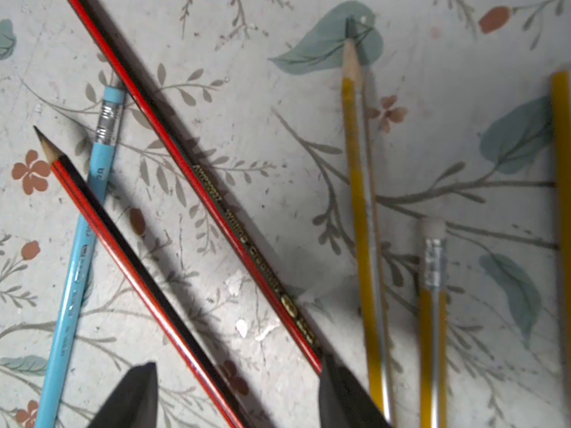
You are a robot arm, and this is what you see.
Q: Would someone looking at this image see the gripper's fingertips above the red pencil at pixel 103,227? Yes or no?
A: no
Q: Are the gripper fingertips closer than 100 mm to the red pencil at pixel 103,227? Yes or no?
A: yes
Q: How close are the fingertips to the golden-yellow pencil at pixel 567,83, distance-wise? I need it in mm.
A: 113
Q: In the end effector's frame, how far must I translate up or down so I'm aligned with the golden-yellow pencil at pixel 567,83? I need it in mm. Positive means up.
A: 60
